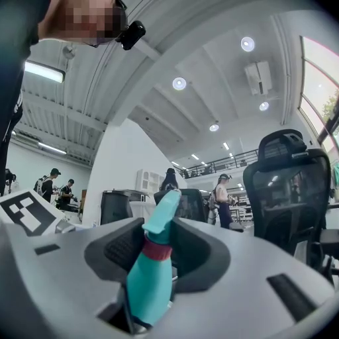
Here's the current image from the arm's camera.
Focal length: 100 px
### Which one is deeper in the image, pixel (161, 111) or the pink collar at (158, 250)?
Pixel (161, 111) lies farther out.

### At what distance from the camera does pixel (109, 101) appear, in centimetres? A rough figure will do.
The depth is 148 centimetres.

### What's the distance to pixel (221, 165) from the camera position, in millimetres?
I'd estimate 5506 millimetres.

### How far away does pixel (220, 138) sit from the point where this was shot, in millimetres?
Around 5397 millimetres.

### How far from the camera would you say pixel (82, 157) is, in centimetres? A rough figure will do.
That's 308 centimetres.

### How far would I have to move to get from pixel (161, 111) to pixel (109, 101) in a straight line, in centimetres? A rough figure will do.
Estimated: 344 centimetres.

